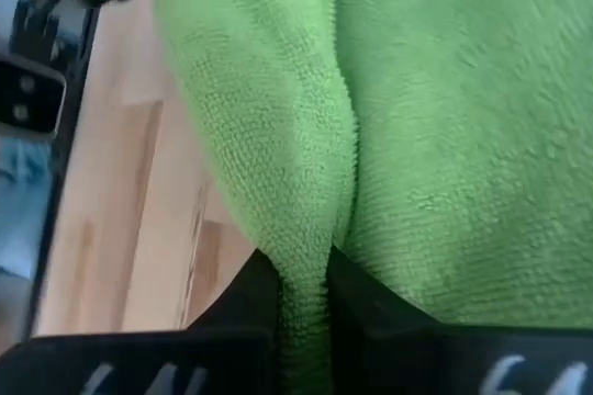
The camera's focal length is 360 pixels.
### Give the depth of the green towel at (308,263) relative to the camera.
Roughly 9.3 cm.

